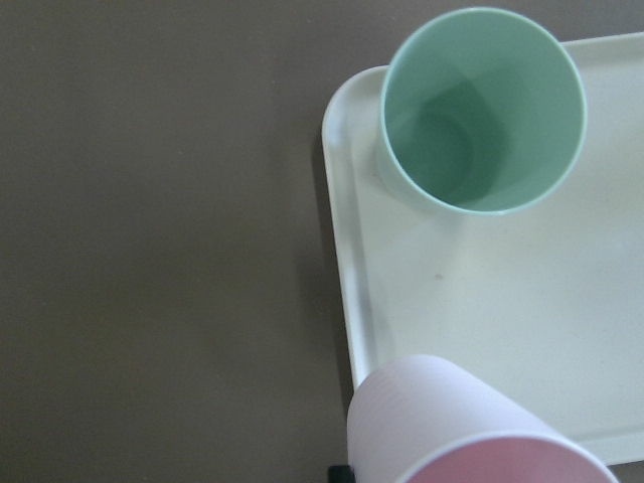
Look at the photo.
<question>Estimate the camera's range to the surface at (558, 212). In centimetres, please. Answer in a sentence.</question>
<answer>The camera is separated from the surface at (558, 212) by 25.0 centimetres.</answer>
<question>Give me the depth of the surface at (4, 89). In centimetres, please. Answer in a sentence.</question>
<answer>The surface at (4, 89) sits 24.8 centimetres from the camera.</answer>
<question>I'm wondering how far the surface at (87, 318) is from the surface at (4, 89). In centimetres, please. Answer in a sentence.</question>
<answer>Measured point to point, the surface at (4, 89) and the surface at (87, 318) are 13.0 centimetres apart.</answer>
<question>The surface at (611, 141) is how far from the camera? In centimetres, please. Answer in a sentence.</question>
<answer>From where the picture was taken, the surface at (611, 141) is about 25.0 centimetres away.</answer>
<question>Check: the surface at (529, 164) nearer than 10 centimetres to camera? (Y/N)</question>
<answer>N</answer>
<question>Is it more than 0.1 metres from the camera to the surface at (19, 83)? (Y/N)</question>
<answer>Y</answer>
